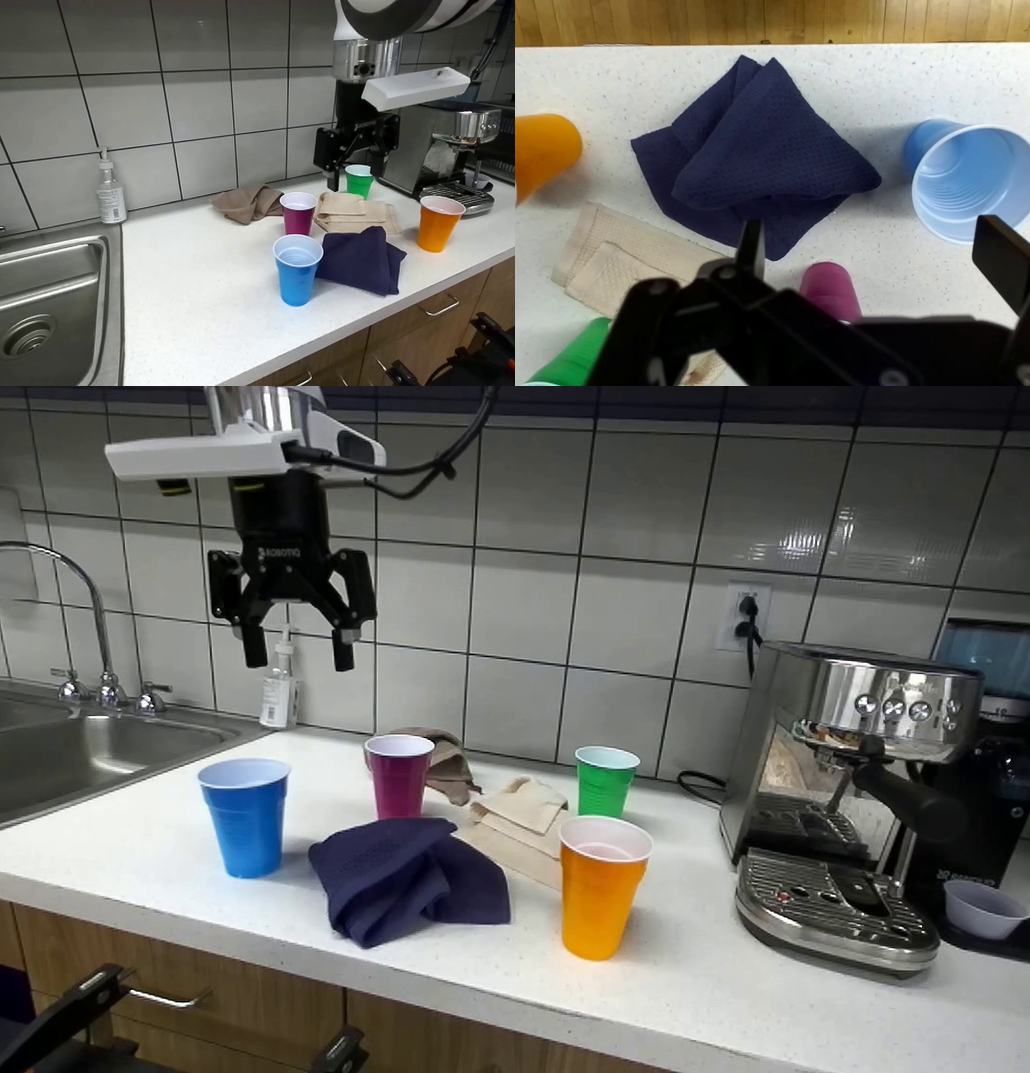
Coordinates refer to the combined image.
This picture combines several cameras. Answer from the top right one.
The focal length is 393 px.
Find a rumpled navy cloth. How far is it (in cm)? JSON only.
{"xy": [771, 155], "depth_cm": 35.1}
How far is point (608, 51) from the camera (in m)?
0.39
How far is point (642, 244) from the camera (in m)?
0.45
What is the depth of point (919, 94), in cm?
38.2
